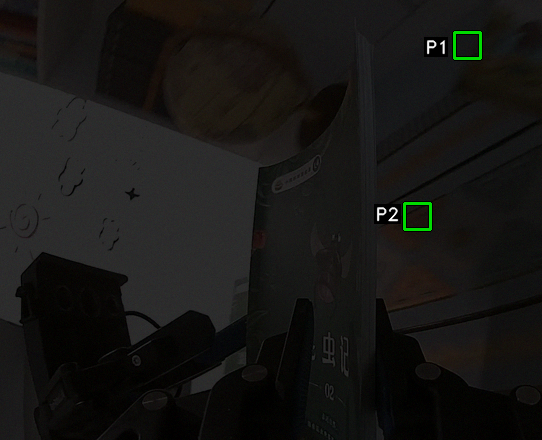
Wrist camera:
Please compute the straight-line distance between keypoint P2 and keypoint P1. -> 19.7 cm
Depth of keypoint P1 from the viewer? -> 26.4 cm
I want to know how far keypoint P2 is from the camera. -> 27.6 cm
